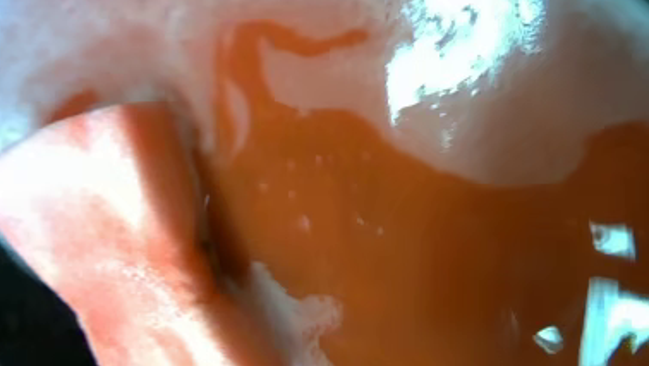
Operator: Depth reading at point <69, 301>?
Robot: about 16 centimeters
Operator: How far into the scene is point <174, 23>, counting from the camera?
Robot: about 14 centimeters
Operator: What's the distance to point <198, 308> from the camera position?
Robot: about 14 centimeters
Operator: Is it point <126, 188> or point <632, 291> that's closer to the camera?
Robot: point <632, 291>
